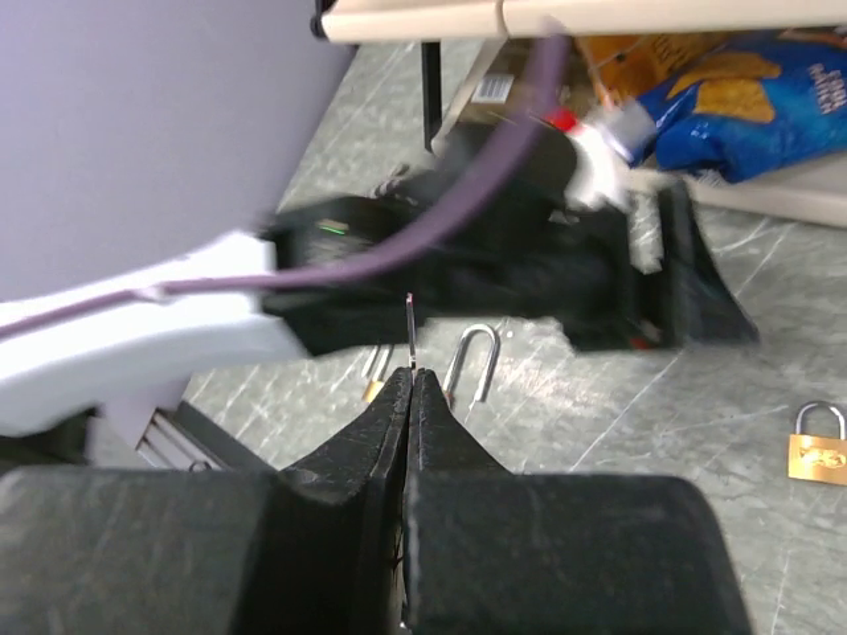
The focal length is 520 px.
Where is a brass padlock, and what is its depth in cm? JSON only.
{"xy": [815, 457], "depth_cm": 35.9}
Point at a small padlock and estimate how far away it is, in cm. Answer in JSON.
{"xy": [380, 360], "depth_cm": 62.6}
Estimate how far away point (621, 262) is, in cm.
30.8
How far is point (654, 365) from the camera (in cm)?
45.2
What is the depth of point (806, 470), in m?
0.360
